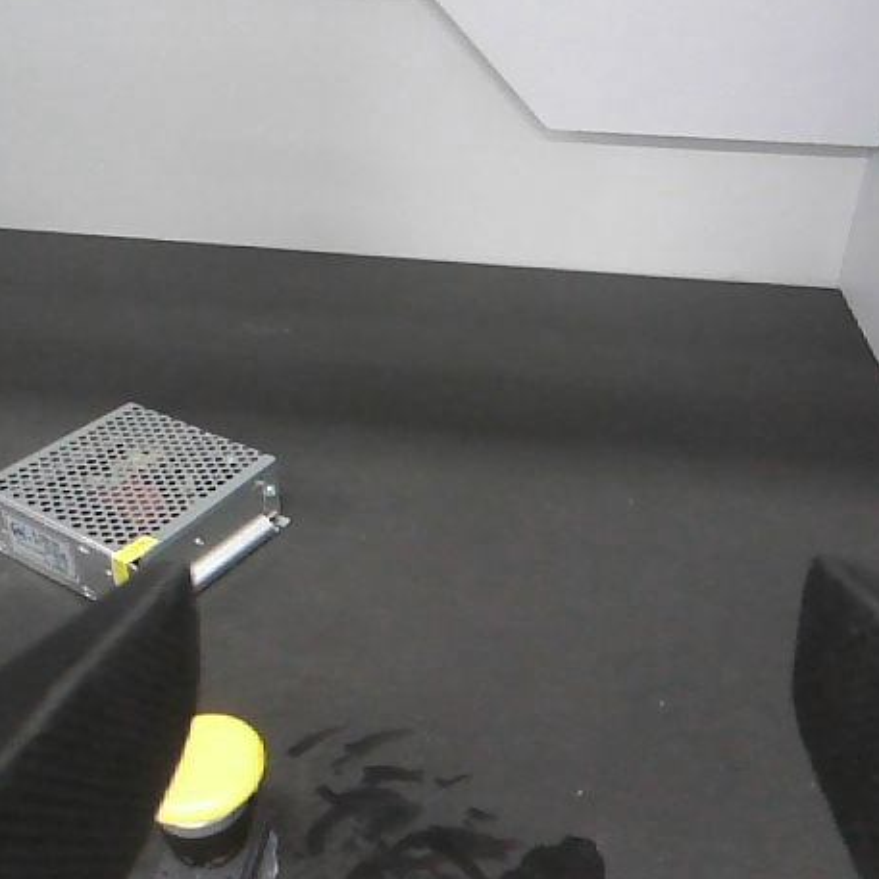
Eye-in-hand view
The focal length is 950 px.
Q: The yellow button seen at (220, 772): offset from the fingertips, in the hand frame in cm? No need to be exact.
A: Left: 8 cm, down: 14 cm, forward: 13 cm.
